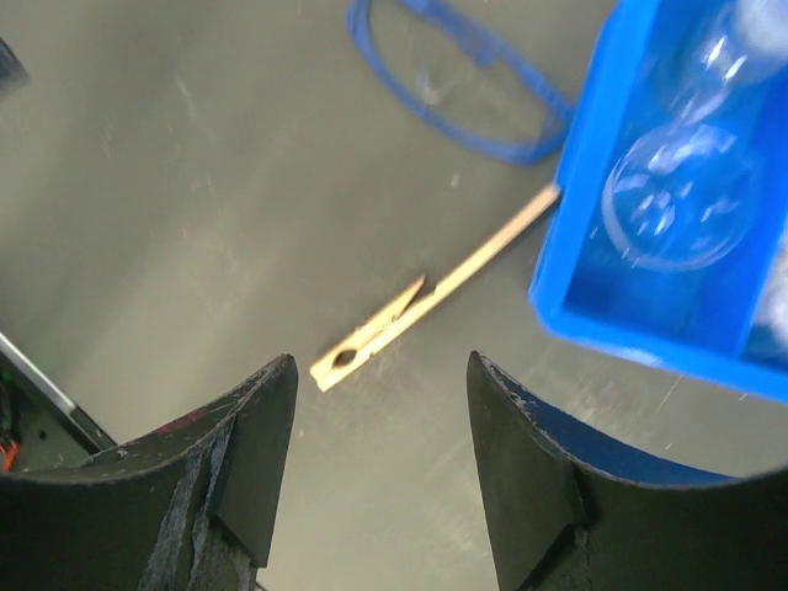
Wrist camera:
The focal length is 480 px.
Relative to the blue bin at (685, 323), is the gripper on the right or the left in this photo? left
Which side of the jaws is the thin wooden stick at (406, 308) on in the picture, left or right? right
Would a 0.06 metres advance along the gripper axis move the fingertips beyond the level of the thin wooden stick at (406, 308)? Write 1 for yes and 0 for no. 0
